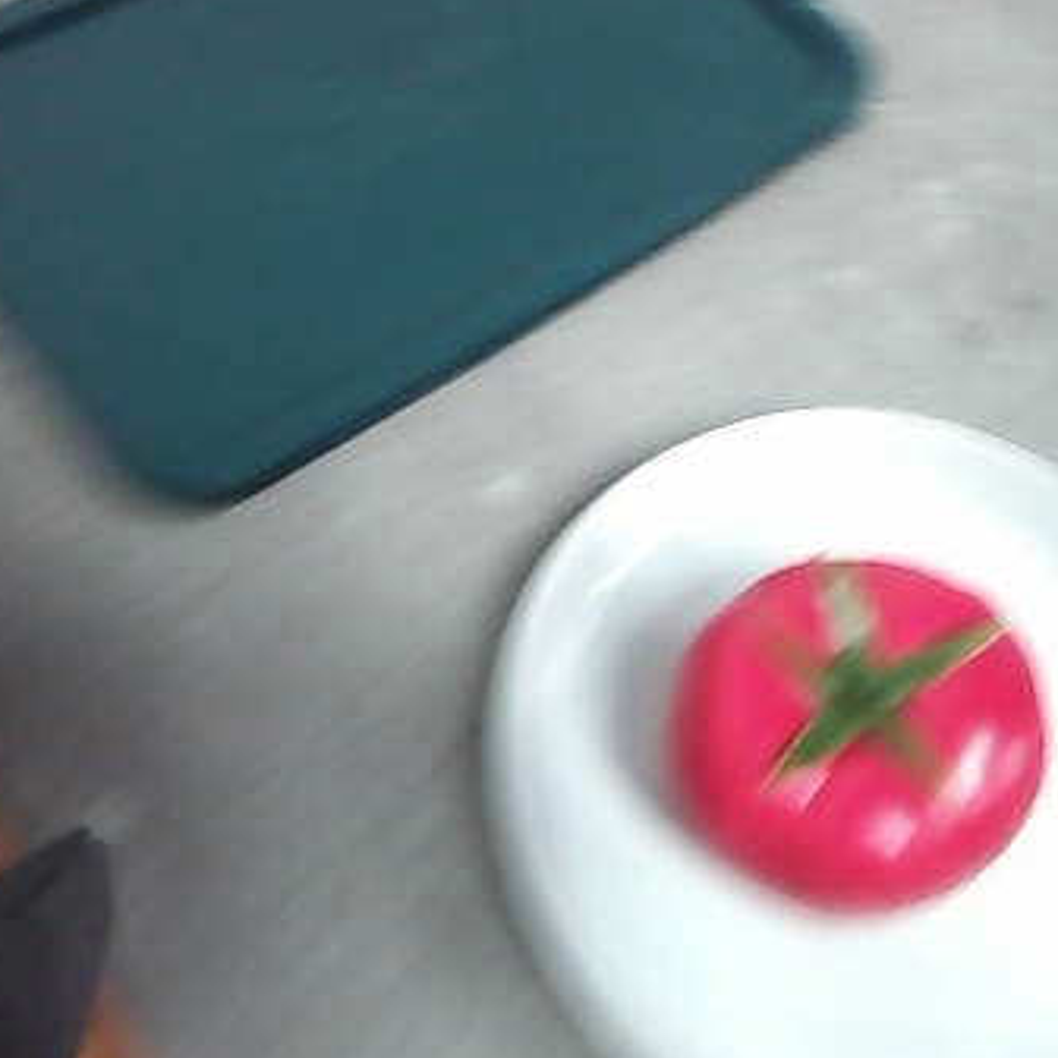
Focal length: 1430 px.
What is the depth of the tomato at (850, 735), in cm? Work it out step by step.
Real size ≈ 7.7 cm
Opposite edges: (675, 735), (1043, 735)
Size in pixels = 1043 - 675 = 368 px
Distance from the camera = focal length · real size / size in pixels = 1430 · 7.7 / 368 = 29.9 cm
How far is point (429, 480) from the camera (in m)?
0.36
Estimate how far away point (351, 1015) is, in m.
0.30
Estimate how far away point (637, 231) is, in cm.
40.7
